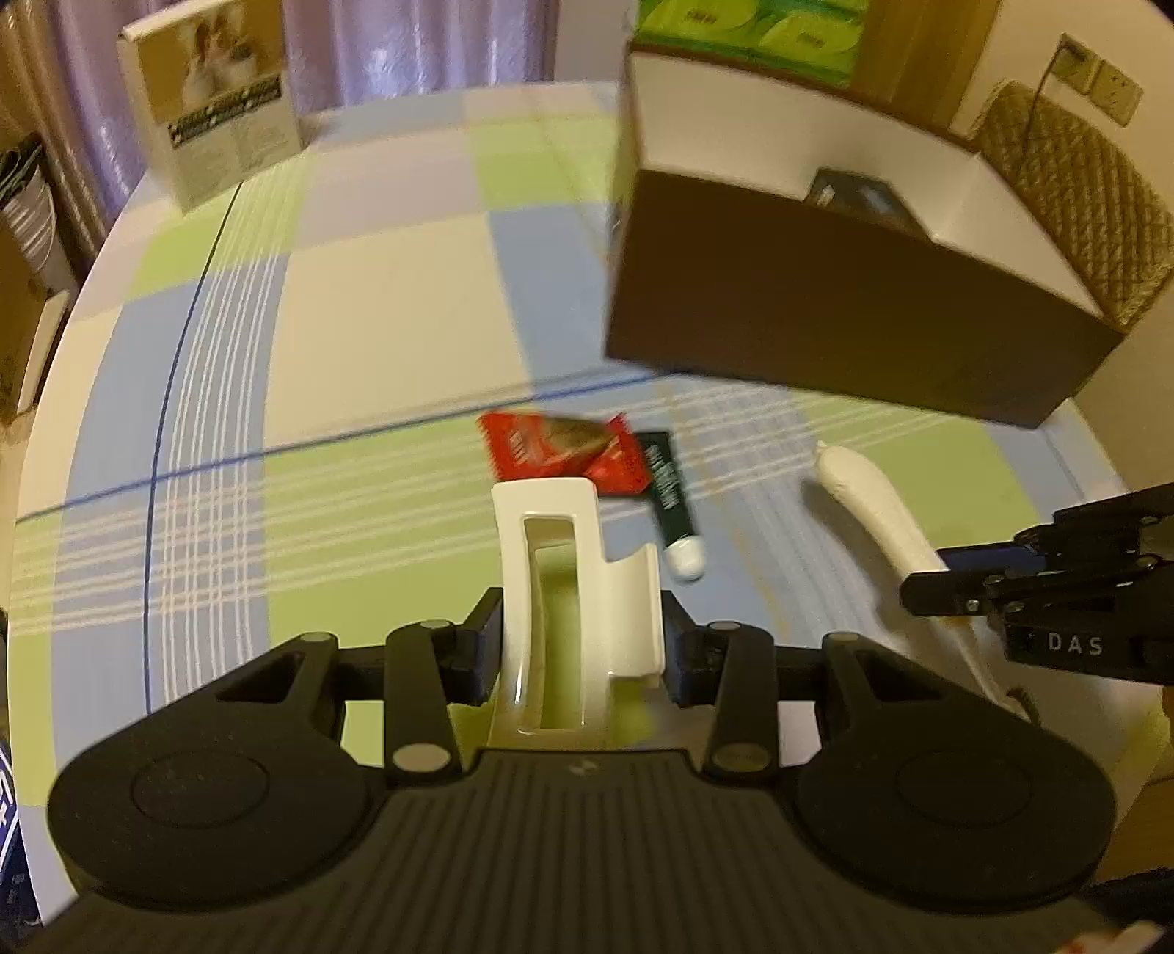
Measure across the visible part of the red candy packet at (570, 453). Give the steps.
Actual size ≈ 6.9 cm
Edges: (489, 451), (642, 456)
Apparent size = √((642 - 489)² + (456 - 451)²) = 153 px
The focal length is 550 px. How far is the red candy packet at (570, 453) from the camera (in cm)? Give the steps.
Distance from the camera = focal length · actual size / apparent size = 550 · 6.9 / 153 = 24.8 cm
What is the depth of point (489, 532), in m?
0.238
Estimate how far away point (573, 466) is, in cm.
23.8
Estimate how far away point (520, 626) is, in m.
0.139
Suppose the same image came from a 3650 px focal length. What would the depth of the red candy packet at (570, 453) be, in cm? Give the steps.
Distance from the camera = focal length · actual size / apparent size = 3650 · 6.9 / 153 = 164.6 cm
